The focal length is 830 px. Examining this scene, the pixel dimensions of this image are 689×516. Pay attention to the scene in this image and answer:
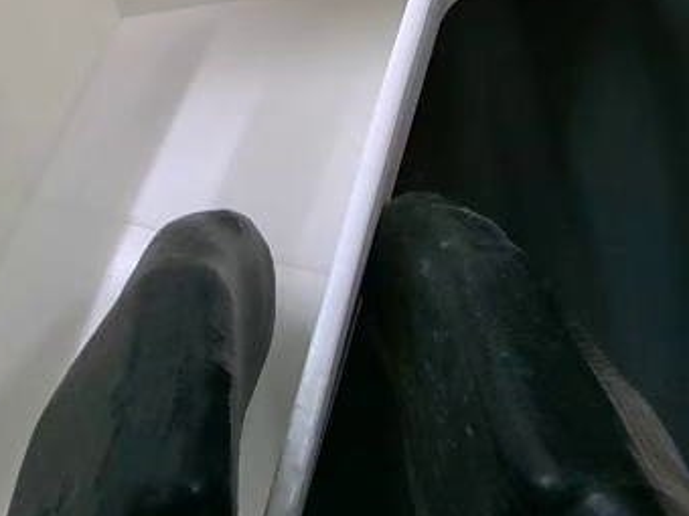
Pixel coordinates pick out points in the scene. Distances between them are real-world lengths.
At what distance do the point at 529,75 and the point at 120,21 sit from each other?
0.249ft

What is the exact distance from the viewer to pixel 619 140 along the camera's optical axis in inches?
5.70

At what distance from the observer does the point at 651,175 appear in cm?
14.0

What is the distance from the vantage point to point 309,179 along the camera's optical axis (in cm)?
13.2

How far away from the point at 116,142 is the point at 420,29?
63mm

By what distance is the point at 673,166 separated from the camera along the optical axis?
5.52 inches

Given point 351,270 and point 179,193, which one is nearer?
point 351,270

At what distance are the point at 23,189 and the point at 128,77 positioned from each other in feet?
0.10

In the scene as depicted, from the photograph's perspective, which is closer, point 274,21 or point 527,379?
point 527,379

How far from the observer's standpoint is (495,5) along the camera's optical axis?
0.513 feet

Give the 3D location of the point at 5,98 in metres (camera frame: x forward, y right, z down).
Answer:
(0.120, -0.051, -0.024)

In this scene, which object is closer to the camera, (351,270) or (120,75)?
(351,270)

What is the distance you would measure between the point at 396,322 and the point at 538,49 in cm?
8.8

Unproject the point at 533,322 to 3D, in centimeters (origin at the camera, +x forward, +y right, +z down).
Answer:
(7.0, 1.5, 0.5)

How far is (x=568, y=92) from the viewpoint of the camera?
0.15 m

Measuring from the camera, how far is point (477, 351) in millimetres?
69

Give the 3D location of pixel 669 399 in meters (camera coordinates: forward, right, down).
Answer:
(0.122, 0.044, 0.019)

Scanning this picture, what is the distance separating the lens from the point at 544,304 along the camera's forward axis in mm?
72

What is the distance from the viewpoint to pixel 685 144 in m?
0.14

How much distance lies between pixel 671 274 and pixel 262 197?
6.3 cm
